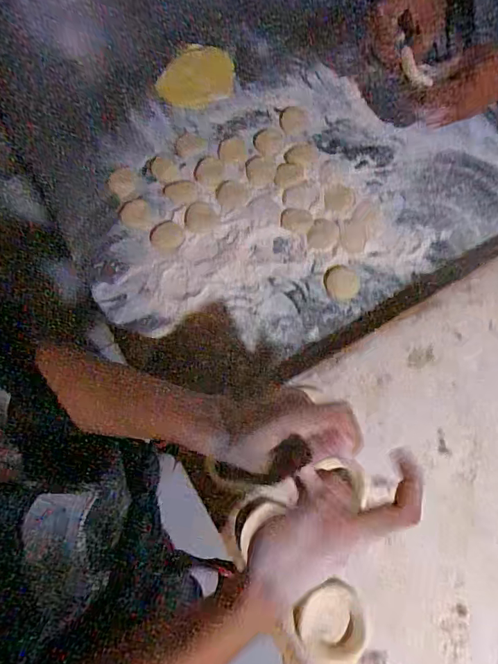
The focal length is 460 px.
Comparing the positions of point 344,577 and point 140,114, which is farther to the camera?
point 140,114

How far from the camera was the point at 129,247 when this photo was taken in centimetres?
62.7

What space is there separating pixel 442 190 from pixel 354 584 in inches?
20.48

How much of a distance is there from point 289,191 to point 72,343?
1.163 ft

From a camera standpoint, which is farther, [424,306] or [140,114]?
[140,114]

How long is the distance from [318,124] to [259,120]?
89 mm

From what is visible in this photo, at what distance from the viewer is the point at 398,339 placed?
1.721ft

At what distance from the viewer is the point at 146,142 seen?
707 millimetres

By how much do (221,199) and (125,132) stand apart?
0.20 m

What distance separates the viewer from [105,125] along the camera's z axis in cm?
69.2

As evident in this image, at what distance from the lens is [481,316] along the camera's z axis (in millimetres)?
539

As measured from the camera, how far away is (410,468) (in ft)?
1.04

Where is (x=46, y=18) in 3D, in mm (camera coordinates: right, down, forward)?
(-322, -500, 728)

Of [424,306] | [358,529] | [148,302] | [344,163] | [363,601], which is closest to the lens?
[358,529]

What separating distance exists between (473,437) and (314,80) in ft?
1.80

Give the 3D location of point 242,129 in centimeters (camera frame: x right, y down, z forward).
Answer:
(-1.0, -30.5, 68.9)

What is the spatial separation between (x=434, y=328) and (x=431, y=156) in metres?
0.28

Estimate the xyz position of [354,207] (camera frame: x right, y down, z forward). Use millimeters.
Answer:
(144, -171, 627)

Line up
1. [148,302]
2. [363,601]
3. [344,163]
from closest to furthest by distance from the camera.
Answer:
[363,601] < [148,302] < [344,163]

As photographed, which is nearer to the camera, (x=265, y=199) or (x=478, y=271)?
(x=478, y=271)

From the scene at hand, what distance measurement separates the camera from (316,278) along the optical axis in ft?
1.96

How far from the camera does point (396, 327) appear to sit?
53.1cm

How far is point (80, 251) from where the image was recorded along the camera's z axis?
620 millimetres
